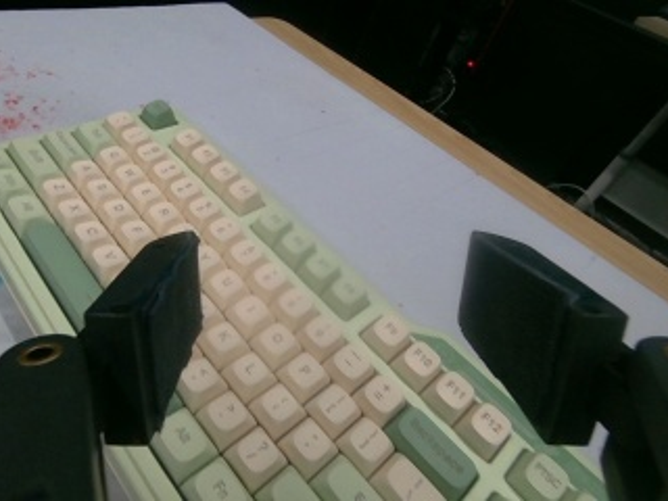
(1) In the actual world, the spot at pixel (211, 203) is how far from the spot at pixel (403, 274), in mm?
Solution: roughly 135 mm
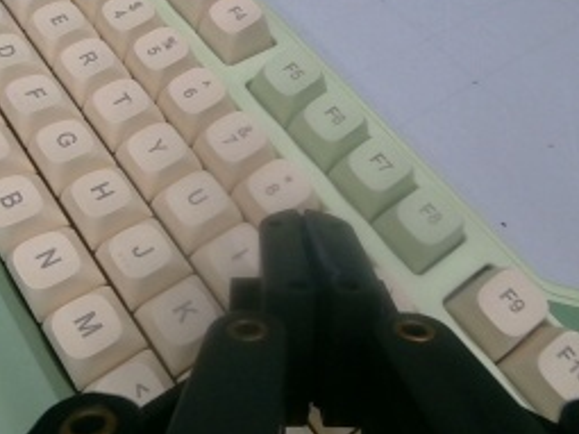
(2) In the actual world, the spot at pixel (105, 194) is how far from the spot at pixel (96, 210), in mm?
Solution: roughly 5 mm
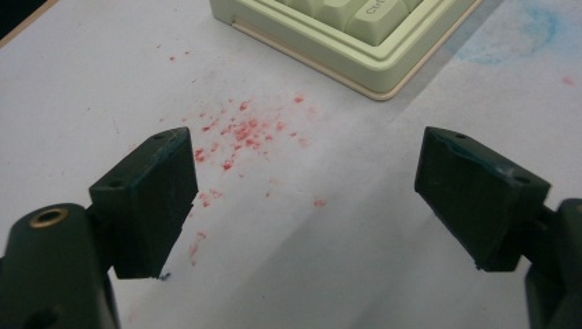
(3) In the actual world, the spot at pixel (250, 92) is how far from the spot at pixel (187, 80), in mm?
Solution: roughly 51 mm
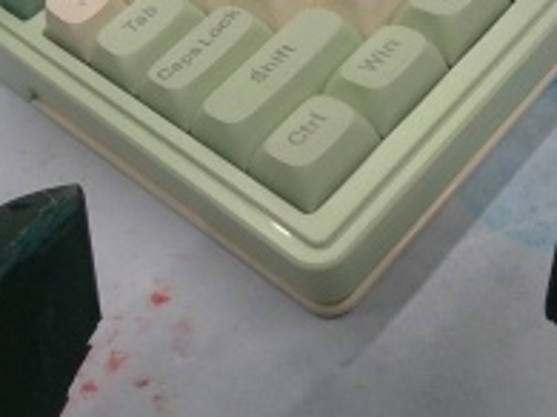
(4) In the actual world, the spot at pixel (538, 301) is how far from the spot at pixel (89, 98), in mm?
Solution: roughly 114 mm
